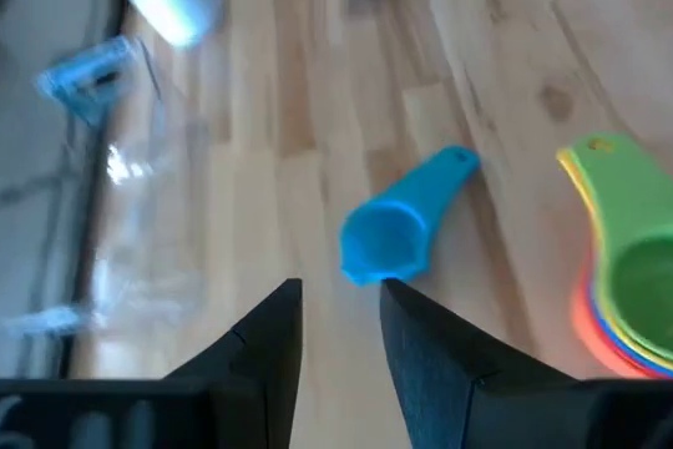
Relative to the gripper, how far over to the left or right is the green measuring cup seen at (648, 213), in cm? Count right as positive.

+16.0

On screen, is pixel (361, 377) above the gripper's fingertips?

no

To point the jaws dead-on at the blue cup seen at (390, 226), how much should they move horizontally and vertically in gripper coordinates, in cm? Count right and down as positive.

[+4.7, +4.2]

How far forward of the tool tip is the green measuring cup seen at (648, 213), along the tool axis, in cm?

9.5

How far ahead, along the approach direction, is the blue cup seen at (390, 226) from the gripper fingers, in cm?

17.6

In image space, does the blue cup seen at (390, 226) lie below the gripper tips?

no

